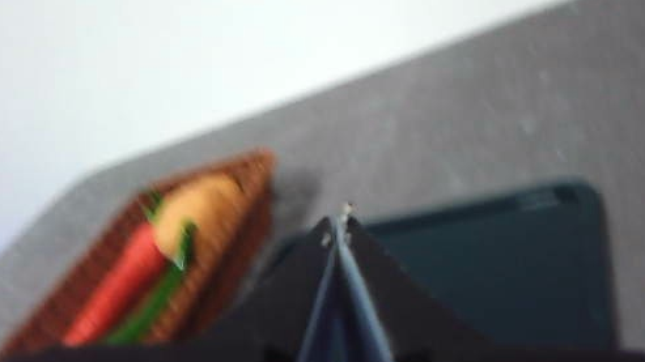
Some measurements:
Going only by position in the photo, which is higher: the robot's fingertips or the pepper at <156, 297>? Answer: the robot's fingertips
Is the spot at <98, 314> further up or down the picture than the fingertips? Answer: down
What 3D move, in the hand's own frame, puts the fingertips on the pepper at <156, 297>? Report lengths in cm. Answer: left 15.4cm, down 25.3cm, forward 30.1cm
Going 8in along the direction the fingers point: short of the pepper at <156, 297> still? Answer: yes
